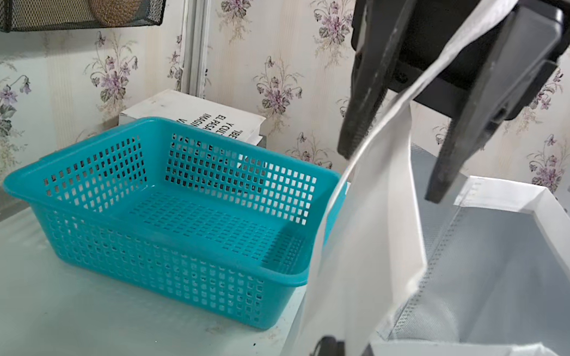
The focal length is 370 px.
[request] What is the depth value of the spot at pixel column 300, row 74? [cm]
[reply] 85.7
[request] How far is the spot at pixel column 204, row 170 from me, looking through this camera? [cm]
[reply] 64.9
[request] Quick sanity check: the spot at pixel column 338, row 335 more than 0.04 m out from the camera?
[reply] yes
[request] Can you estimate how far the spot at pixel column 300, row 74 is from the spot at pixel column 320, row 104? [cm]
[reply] 8.1
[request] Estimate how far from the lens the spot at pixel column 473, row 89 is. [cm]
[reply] 12.9
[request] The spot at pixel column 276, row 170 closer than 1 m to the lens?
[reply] yes
